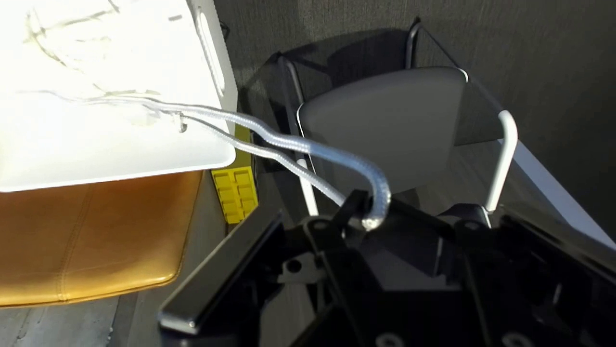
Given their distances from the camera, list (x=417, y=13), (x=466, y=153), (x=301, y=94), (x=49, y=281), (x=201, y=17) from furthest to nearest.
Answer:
(x=466, y=153) → (x=301, y=94) → (x=417, y=13) → (x=49, y=281) → (x=201, y=17)

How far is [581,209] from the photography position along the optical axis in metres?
1.422

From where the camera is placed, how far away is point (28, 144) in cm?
54.7

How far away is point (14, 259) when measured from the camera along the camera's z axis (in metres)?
0.543

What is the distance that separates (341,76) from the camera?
1.418 metres

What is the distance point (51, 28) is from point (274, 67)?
909mm

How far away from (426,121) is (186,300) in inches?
41.40

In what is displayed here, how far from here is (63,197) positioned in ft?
2.019

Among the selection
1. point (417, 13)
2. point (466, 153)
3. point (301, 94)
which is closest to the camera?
point (417, 13)

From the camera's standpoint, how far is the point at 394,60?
1.395m

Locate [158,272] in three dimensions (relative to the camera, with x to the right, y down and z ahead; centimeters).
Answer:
(-21.6, 14.4, 51.4)

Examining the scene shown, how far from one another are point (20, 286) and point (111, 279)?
0.135 metres

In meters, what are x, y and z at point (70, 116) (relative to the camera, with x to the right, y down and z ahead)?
(-0.391, -0.094, 0.584)

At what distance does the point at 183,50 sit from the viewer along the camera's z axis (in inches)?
20.96

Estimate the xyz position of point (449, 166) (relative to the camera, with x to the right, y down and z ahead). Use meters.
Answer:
(0.652, -0.032, 1.623)

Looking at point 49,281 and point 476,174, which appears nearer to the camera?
point 49,281

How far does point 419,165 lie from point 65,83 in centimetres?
98.4

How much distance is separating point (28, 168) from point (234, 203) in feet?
2.984

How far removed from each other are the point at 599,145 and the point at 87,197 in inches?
88.32

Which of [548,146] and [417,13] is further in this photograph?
[548,146]

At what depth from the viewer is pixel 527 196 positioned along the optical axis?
1474mm

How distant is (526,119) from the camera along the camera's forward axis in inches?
65.18

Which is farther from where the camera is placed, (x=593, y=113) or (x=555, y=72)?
(x=593, y=113)
